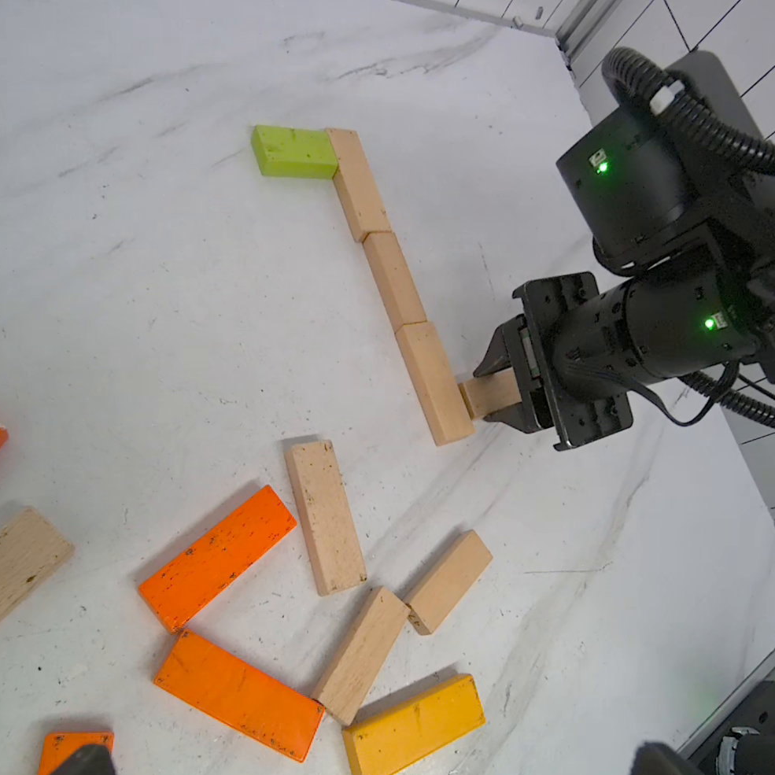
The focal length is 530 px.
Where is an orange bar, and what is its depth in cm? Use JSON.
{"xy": [205, 676], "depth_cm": 27.2}
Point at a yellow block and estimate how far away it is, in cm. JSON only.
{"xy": [389, 742], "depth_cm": 30.5}
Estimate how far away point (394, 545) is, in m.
0.359
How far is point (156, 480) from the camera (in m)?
0.302
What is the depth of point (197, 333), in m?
0.337
